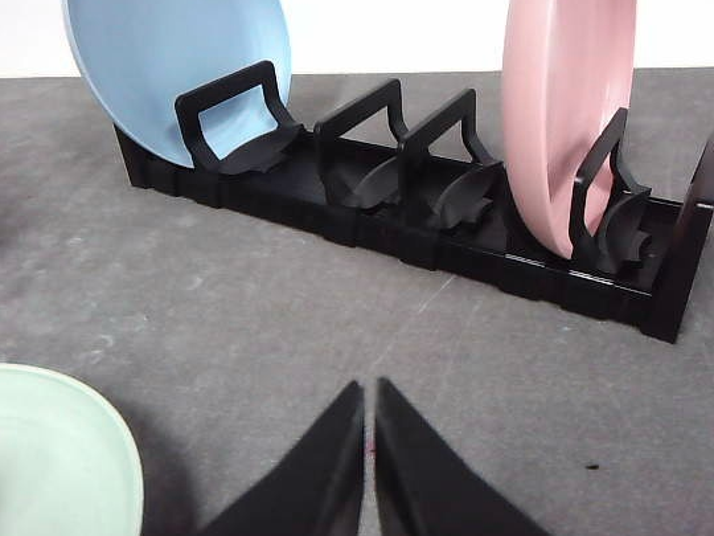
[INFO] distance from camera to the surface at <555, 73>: 34 cm.
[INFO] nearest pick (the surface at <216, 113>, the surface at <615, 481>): The surface at <615, 481>.
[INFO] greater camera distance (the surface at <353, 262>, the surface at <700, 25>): The surface at <700, 25>.
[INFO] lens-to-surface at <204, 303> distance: 35 cm.
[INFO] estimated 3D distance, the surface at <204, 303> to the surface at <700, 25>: 59 cm.
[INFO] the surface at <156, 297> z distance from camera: 36 cm.
